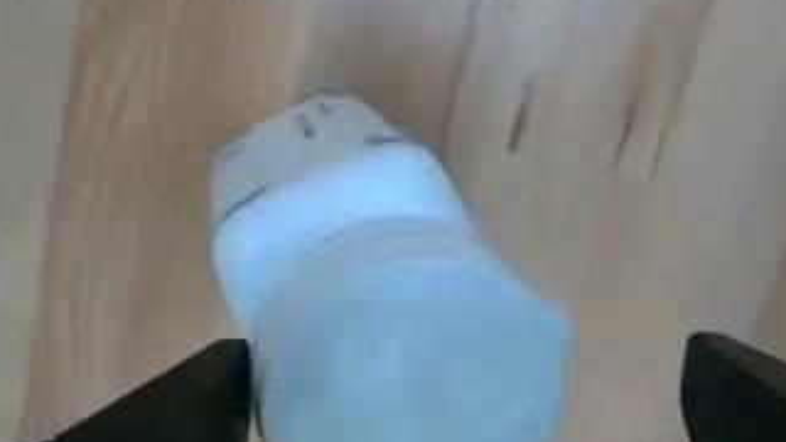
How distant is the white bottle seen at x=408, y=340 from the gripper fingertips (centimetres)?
1.9
